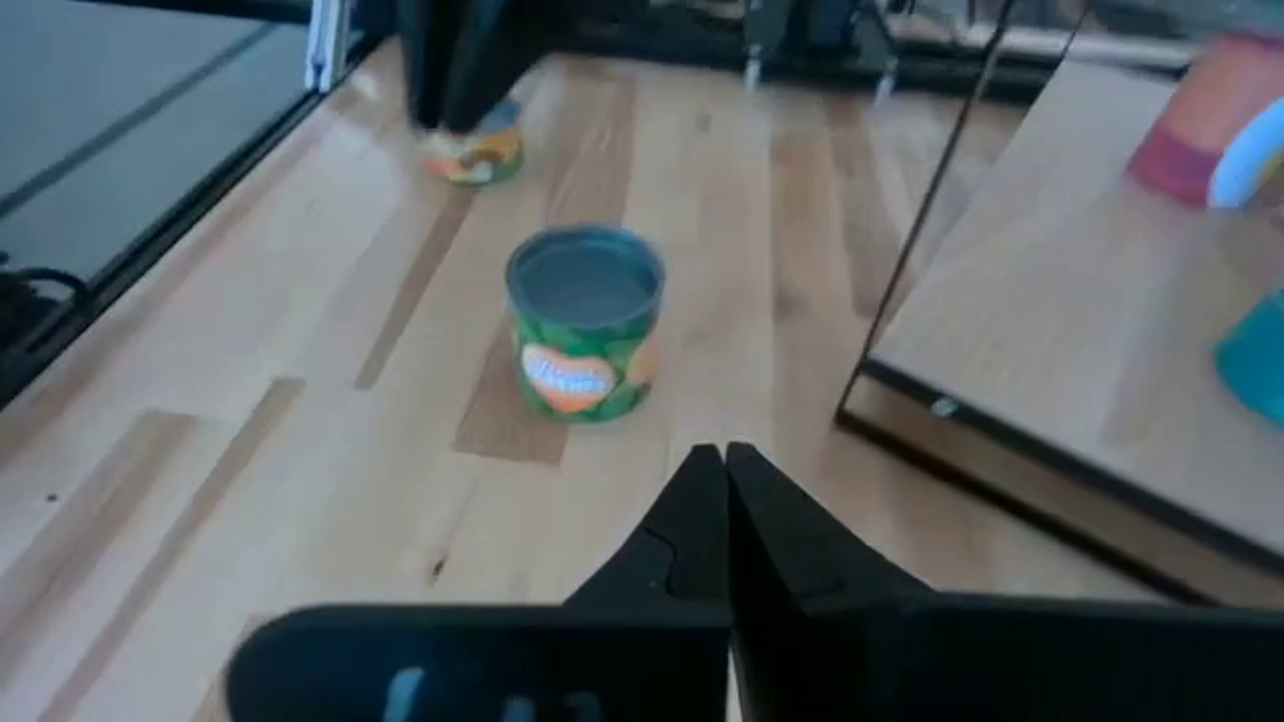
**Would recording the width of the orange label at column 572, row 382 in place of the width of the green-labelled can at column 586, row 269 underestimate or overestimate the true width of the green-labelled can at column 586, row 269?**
underestimate

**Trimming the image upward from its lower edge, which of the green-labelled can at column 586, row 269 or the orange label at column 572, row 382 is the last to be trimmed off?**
the green-labelled can

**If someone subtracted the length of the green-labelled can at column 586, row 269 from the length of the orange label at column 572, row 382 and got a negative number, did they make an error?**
no

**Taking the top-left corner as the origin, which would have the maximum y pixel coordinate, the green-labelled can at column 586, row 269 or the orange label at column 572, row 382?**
the orange label

